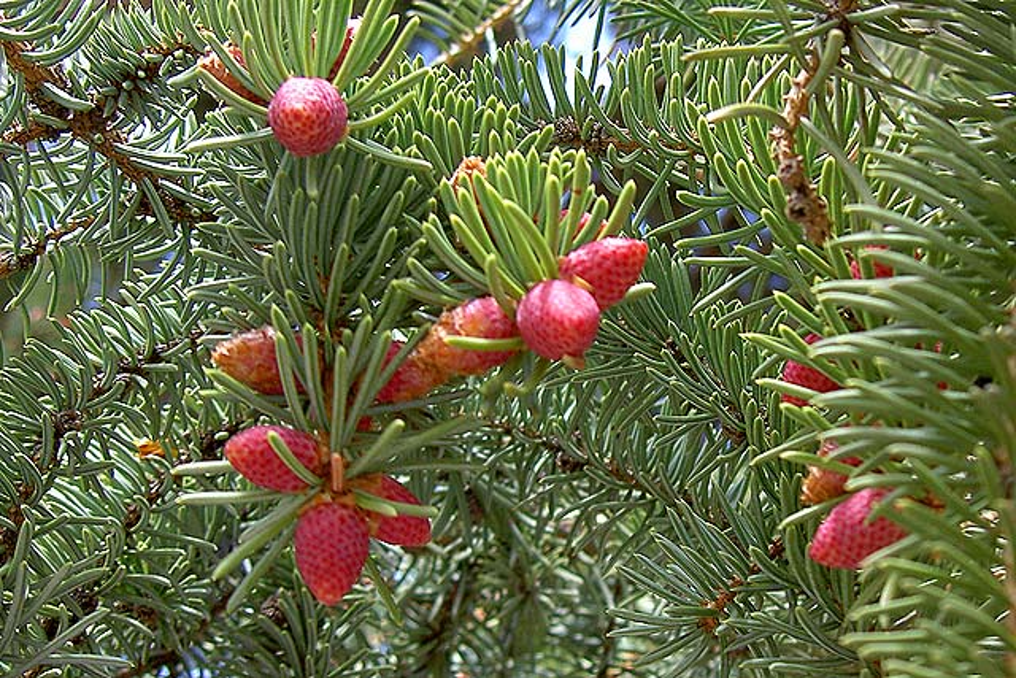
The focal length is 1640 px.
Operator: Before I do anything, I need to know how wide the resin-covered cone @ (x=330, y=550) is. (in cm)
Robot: 1.3 cm
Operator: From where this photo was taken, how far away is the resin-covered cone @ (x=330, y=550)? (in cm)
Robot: 29.1 cm
